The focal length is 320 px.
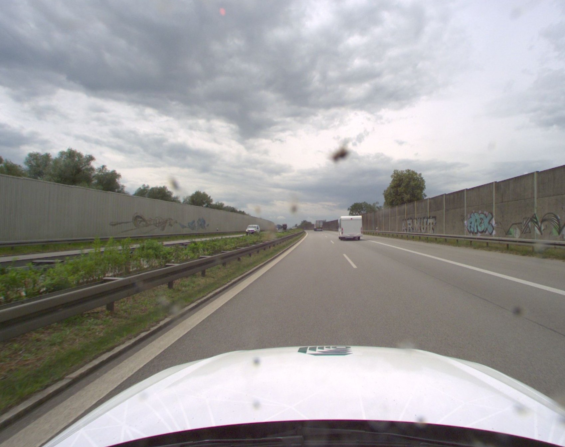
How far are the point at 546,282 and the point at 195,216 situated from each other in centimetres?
4641

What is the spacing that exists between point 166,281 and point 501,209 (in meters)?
20.8

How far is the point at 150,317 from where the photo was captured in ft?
17.6

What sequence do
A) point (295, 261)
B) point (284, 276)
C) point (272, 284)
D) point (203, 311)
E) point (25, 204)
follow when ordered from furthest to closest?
point (25, 204) → point (295, 261) → point (284, 276) → point (272, 284) → point (203, 311)

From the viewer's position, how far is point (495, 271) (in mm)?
9238

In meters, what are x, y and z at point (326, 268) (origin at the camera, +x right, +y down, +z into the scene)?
(1.69, 1.64, 11.73)

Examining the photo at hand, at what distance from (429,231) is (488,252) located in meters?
17.7

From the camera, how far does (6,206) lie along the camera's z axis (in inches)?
854

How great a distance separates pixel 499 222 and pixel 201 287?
19.8 meters

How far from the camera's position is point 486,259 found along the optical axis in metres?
12.4

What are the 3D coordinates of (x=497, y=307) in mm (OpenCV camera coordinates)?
(3850, 1476, 5336)

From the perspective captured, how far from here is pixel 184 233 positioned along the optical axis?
151 feet

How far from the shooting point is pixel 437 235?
24.5m

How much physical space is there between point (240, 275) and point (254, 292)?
2578 mm

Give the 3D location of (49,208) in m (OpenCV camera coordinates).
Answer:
(-15.93, -1.05, 24.61)

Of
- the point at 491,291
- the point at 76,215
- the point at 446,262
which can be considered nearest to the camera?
the point at 491,291

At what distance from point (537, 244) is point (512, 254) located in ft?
3.51

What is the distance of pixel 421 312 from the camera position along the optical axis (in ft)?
17.3

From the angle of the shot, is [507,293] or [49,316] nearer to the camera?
[49,316]

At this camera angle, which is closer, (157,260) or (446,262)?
(157,260)

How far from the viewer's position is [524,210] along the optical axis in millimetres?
16926

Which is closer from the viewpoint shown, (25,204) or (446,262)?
(446,262)

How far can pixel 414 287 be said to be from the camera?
737 cm
